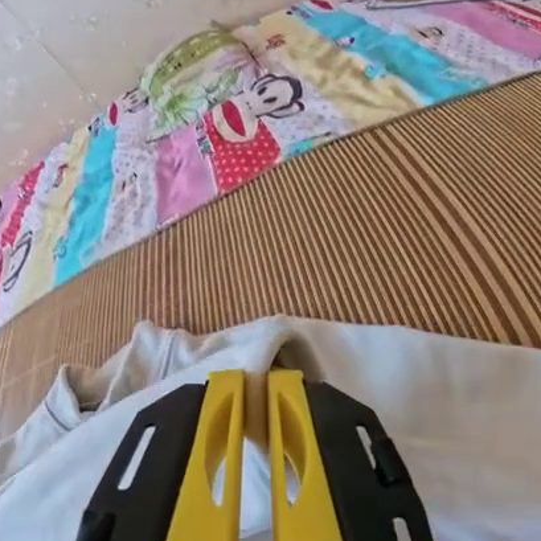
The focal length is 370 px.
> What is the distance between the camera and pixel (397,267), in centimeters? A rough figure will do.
37 cm.
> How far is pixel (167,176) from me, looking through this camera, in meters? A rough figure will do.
0.73 m.
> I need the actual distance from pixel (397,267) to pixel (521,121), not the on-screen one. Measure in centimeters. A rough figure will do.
31 cm.
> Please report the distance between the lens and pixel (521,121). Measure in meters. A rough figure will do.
0.44 m.
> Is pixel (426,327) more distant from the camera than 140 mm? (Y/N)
Y.
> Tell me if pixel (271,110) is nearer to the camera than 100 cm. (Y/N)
Y.
